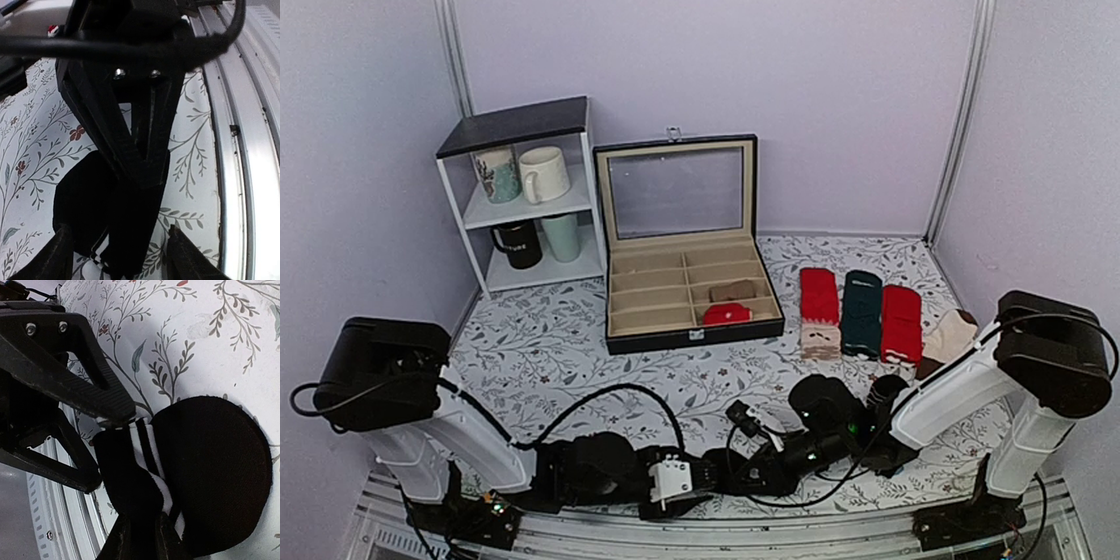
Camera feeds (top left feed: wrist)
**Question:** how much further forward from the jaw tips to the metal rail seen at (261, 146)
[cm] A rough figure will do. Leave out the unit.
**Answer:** 4

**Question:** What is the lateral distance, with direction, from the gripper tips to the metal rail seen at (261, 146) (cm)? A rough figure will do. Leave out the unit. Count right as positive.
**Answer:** 10

